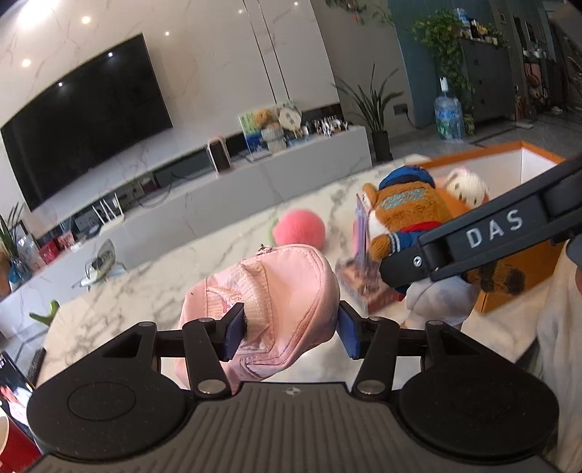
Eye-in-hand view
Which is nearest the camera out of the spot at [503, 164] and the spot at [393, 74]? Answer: the spot at [503, 164]
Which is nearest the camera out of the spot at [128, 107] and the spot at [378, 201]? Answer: the spot at [378, 201]
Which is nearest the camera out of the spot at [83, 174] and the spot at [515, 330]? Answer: the spot at [515, 330]
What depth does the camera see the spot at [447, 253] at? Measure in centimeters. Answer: 11.6 cm
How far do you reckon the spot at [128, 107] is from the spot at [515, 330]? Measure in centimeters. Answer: 189.1 cm
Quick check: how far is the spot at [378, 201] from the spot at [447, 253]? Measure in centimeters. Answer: 7.3 cm
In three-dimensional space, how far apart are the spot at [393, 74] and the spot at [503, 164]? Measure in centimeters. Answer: 206.1 cm
